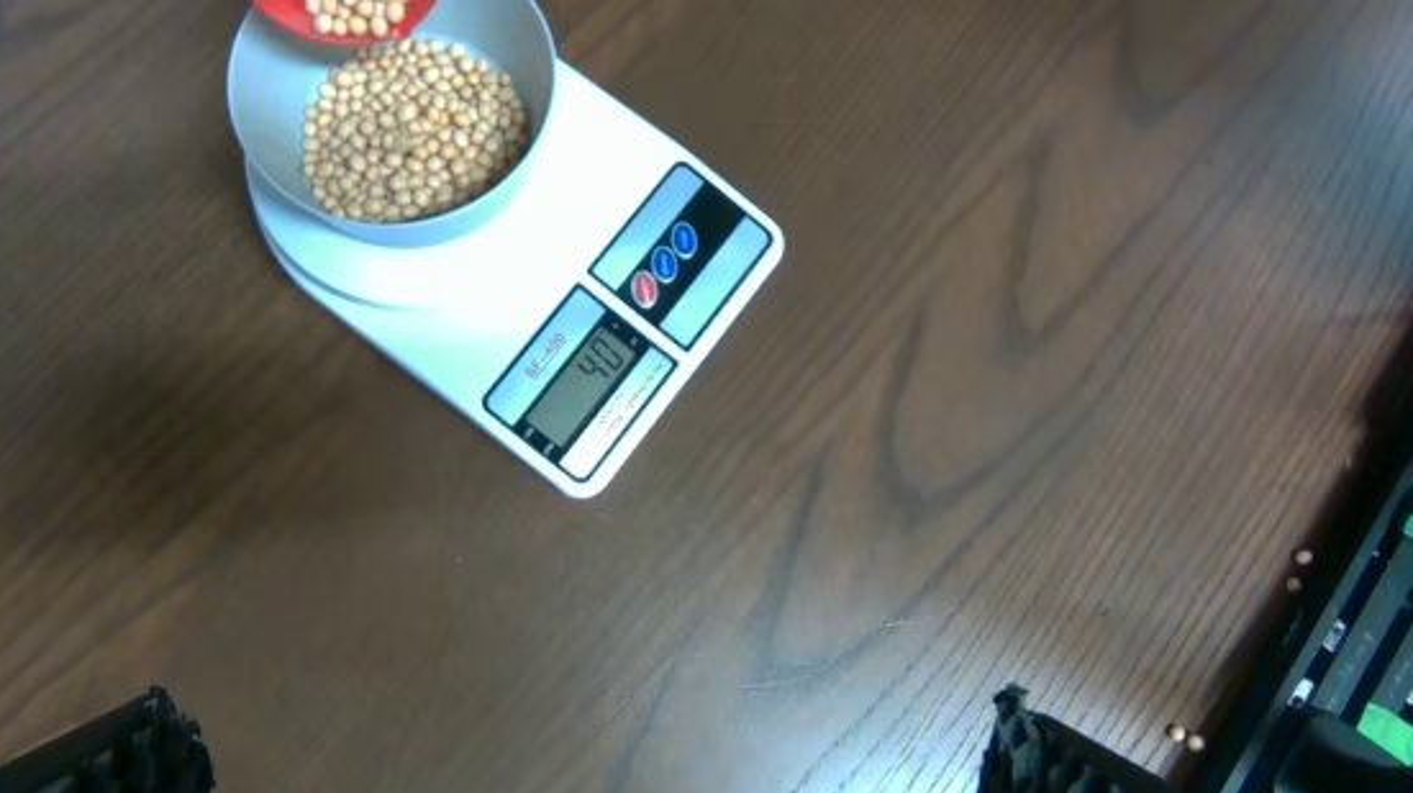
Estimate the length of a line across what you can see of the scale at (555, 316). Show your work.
Real size ≈ 15.3 cm
Edges: (399, 366), (607, 95)
Size in pixels = √((607 − 399)² + (366 − 95)²) = 342 px
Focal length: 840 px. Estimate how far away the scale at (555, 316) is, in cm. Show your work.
Depth = focal length × real size ÷ size in pixels = 840 × 15.3 ÷ 342 = 37.6 cm
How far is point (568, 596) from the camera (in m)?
0.36
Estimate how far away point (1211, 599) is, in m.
0.37
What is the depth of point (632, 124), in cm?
37.2
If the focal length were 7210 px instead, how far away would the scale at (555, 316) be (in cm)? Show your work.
Depth = focal length × real size ÷ size in pixels = 7210 × 15.3 ÷ 342 = 322.6 cm
